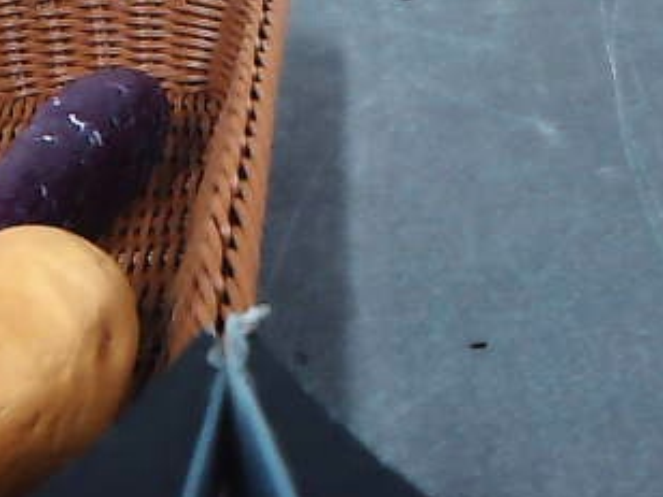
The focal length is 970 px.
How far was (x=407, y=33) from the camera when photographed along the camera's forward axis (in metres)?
0.451

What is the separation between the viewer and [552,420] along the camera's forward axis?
0.274 meters

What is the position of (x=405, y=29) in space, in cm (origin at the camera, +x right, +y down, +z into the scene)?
(3.5, -10.4, 45.6)

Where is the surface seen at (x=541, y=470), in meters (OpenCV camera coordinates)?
(0.053, 0.056, 0.262)

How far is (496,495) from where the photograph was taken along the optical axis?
25.7 centimetres

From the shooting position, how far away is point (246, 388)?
0.109m

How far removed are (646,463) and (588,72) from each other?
0.199m

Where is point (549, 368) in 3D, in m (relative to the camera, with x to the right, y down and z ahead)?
(0.062, 0.034, 0.288)

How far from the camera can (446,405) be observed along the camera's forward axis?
28.0 centimetres

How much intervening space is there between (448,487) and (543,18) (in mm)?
265

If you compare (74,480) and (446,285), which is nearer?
(74,480)

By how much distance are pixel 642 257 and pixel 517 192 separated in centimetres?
5.0

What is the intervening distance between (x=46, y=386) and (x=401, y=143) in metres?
0.203

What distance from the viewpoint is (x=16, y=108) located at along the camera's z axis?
399mm

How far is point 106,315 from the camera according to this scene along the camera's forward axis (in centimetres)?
23.2

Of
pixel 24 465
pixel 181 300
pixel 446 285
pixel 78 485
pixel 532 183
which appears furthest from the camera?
pixel 532 183

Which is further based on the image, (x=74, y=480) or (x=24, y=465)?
(x=24, y=465)

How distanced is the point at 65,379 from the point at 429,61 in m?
0.261

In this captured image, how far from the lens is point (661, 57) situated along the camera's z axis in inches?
16.41

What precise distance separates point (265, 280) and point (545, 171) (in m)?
0.113

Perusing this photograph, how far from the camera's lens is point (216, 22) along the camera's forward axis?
38.9 cm

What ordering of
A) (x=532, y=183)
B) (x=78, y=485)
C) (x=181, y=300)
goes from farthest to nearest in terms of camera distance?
(x=532, y=183)
(x=181, y=300)
(x=78, y=485)

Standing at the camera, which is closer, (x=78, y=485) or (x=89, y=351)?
(x=78, y=485)
